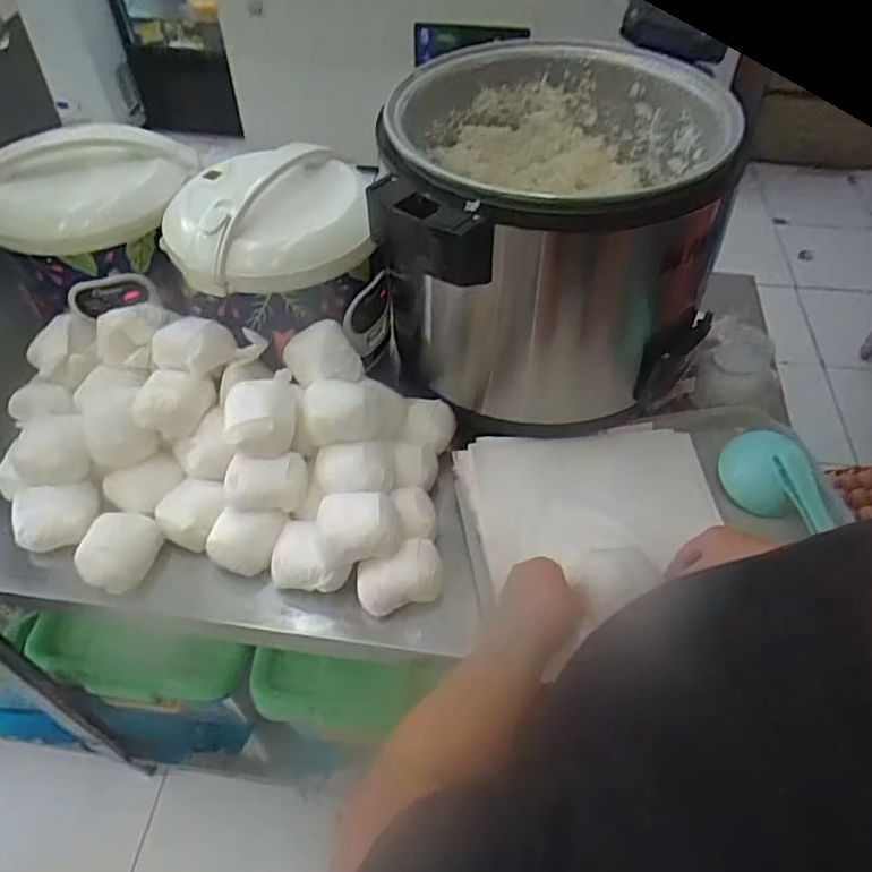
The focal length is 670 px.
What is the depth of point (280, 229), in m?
0.701
